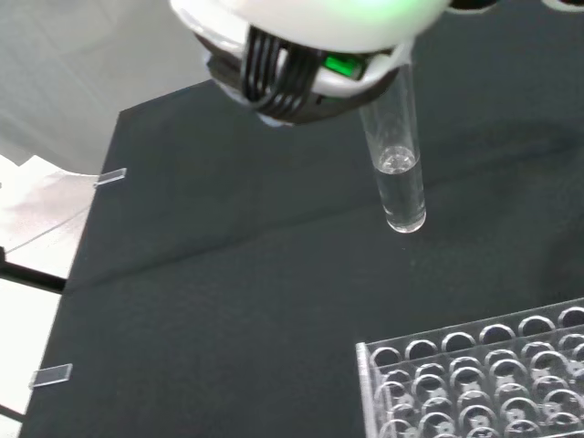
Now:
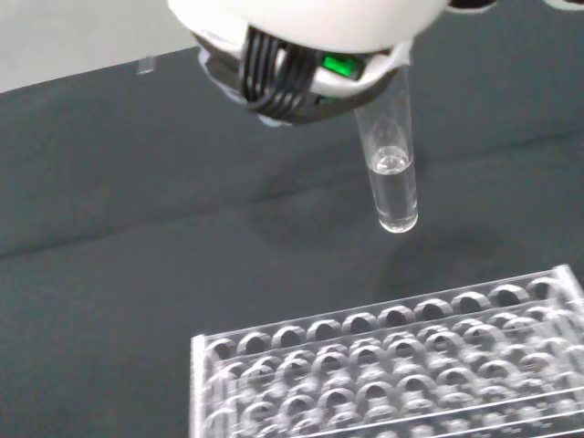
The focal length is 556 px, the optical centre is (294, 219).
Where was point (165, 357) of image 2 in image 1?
[319, 363]
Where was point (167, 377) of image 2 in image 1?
[324, 383]
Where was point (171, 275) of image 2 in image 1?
[312, 280]
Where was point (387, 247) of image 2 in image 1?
[543, 242]
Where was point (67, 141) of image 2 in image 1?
[192, 154]
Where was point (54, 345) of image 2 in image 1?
[208, 353]
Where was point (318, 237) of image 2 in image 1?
[462, 235]
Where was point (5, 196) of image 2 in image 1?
[143, 211]
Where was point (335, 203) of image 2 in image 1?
[476, 198]
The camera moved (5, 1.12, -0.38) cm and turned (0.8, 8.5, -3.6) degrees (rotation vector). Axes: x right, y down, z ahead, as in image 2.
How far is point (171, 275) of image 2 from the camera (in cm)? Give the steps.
Same point in image 1: (312, 280)
Lens distortion: small
Corrected for the turn = (312, 280) rotated by (-0.8, -8.5, 3.6) degrees = (225, 287)
Parallax in x = 225 - 171 = 54 px
Pixels from centre = 225 - 294 = -69 px
Depth = (focal length * move right - pixels from centre * move ahead) / parallax = (556 * 5 - (-69) * (-0.38)) / 54 = (2780 - 26.22) / 54 = 2753.78 / 54 = 51.0 cm
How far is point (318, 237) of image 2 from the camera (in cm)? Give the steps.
Same point in image 1: (462, 235)
Lens distortion: small
Corrected for the turn = (462, 235) rotated by (-0.8, -8.5, 3.6) degrees = (374, 250)
Parallax in x = 374 - 318 = 56 px
Pixels from centre = 374 - 294 = 80 px
Depth = (focal length * move right - pixels from centre * move ahead) / parallax = (556 * 5 - 80 * (-0.38)) / 56 = (2780 - (-30.4)) / 56 = 2810.4 / 56 = 50.2 cm
